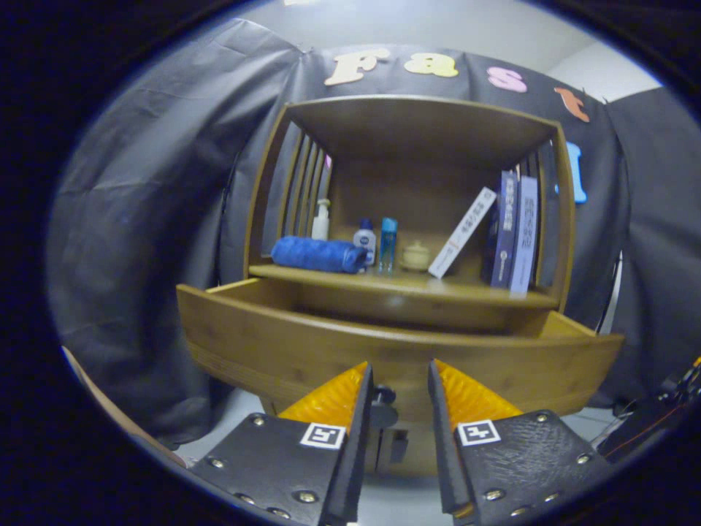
1. Compute the depth of the small pale lidded jar at [415, 256] in camera coordinates. [millimeters]
Approx. 571 mm
2. What is the distance between the camera and the white book at [462, 232]? [millimeters]
Approx. 468 mm
3. Which has the larger depth value, the slim blue bottle at [388, 245] or the drawer at [396, 351]?
The slim blue bottle
